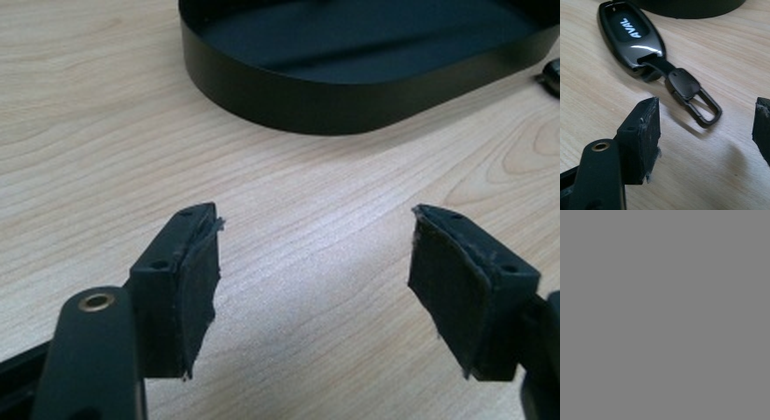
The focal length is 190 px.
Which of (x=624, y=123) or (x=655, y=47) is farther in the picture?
(x=655, y=47)

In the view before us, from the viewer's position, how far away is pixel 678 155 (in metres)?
0.113

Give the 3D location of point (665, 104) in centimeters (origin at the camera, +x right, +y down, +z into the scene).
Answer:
(0.1, 0.0, 13.3)

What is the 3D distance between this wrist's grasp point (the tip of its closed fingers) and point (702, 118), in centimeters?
0.6

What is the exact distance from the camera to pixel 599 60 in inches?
6.27

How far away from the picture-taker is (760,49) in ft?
0.510

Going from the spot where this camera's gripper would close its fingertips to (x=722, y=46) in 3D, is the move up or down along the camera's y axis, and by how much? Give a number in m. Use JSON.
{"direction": "up", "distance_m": 0.057}

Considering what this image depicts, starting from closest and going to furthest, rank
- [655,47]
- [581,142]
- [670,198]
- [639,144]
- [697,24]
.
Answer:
[639,144]
[670,198]
[581,142]
[655,47]
[697,24]

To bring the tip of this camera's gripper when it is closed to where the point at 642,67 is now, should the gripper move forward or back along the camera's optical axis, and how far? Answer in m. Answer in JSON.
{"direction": "forward", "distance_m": 0.026}

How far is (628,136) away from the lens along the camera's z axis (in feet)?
0.231

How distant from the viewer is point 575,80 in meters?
0.150

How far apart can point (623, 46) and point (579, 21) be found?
7.2 centimetres

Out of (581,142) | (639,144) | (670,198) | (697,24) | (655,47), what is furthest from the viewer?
(697,24)

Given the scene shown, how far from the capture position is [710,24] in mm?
176

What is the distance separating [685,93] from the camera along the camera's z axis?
0.118m

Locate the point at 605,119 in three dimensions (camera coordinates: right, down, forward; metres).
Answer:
(-0.038, 0.009, 0.131)

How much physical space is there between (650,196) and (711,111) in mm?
64

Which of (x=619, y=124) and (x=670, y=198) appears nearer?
(x=670, y=198)

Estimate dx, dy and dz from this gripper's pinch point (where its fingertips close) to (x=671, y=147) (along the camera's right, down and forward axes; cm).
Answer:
(-2.0, 1.9, 0.7)

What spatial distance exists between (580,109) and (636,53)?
5.4 cm

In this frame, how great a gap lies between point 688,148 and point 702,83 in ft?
0.168

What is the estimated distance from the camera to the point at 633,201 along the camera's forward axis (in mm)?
102

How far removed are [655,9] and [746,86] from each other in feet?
0.371

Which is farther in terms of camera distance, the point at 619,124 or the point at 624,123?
the point at 619,124

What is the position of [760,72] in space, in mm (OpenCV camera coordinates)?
(76, -26, 143)

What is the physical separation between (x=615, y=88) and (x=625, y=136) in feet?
0.261

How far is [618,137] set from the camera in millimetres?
71
